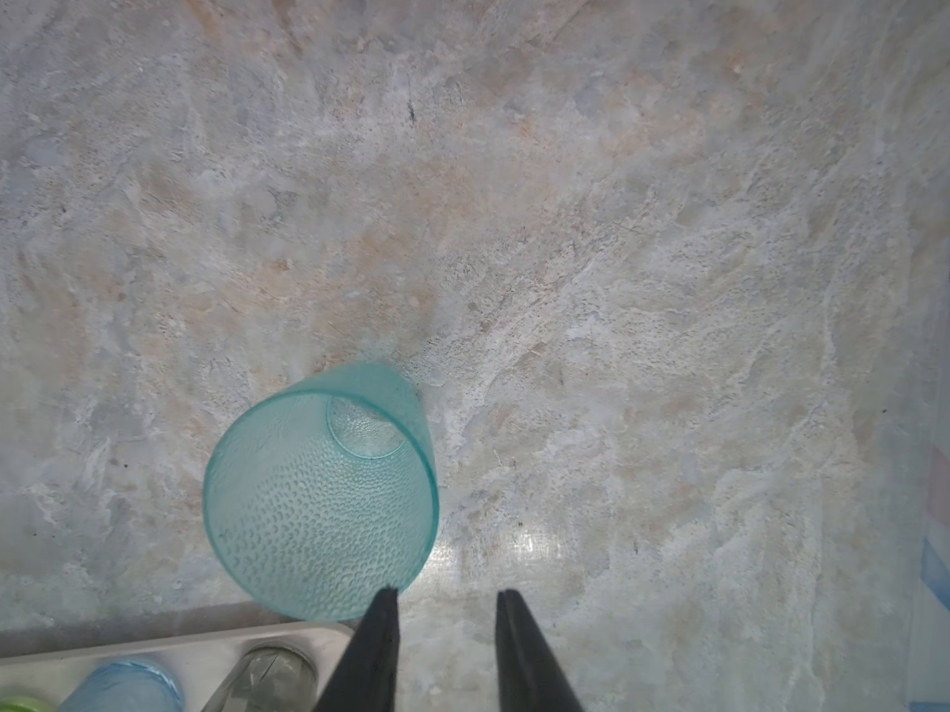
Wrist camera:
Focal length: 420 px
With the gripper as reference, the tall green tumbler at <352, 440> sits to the left.
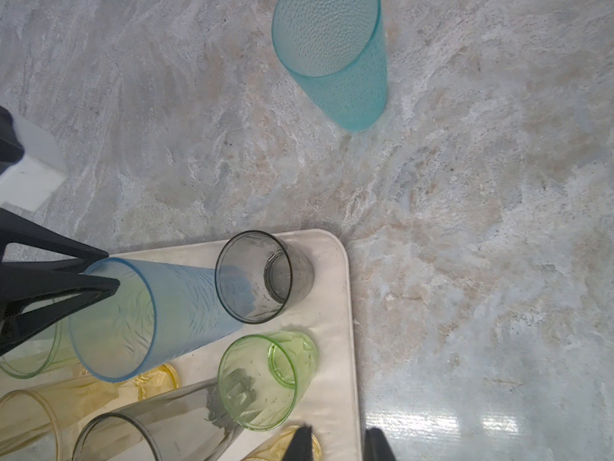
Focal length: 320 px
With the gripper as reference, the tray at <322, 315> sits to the left.
